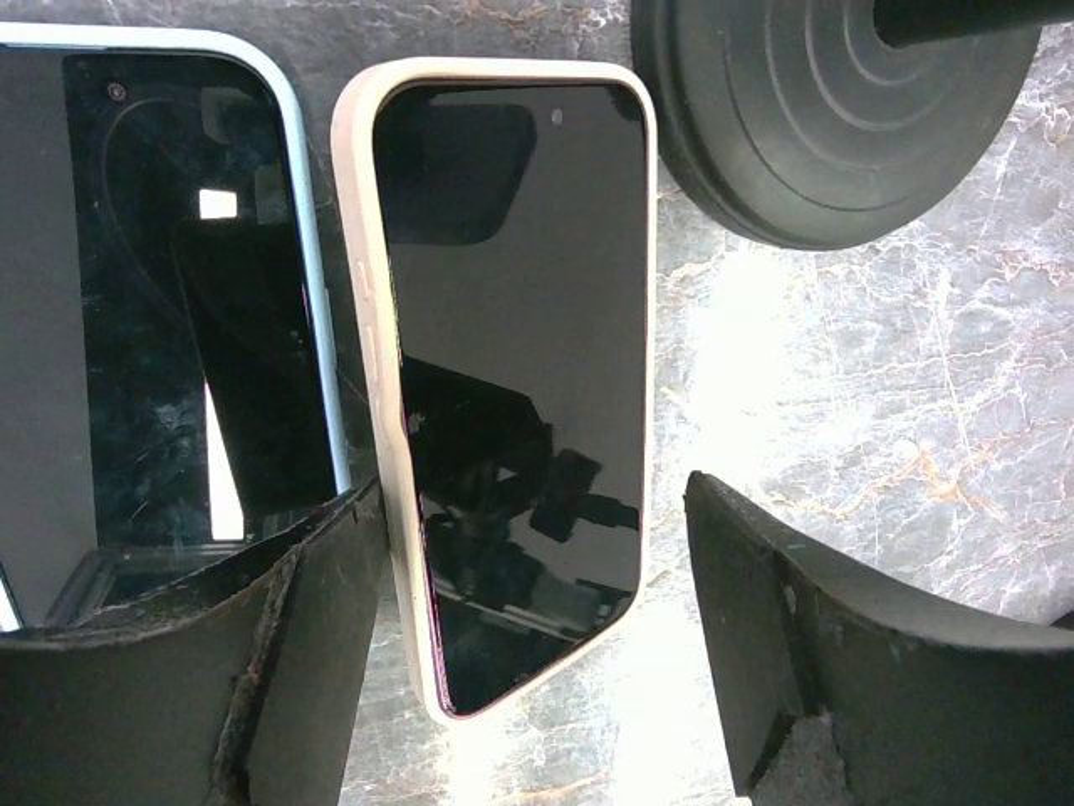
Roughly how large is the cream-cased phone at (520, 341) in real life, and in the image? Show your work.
Actual size ≈ 15.1 cm
Opposite edges: (483, 59), (563, 666)
Size in pixels = √((563 - 483)² + (666 - 59)²) = 612 px
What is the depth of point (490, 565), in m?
0.158
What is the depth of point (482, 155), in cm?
13.0
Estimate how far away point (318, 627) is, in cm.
10.0
